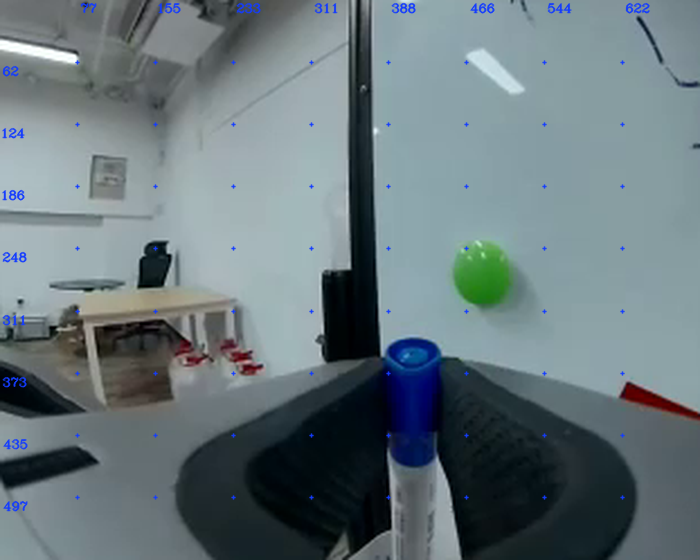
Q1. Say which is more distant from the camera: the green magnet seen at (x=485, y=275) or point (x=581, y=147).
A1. the green magnet seen at (x=485, y=275)

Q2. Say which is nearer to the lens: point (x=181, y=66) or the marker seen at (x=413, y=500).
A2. the marker seen at (x=413, y=500)

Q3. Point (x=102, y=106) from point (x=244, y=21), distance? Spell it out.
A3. two hundred seventy centimetres

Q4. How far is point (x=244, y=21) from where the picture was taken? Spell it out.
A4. two hundred twenty-nine centimetres

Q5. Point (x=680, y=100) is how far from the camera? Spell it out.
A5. eight centimetres

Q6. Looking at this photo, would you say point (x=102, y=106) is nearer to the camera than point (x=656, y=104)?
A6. no

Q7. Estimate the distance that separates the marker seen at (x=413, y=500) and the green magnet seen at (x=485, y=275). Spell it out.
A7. ten centimetres

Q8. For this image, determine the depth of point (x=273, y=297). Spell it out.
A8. two hundred twelve centimetres

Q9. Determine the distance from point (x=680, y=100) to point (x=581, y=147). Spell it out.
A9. four centimetres

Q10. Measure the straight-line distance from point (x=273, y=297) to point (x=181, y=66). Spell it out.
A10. three hundred twenty-three centimetres

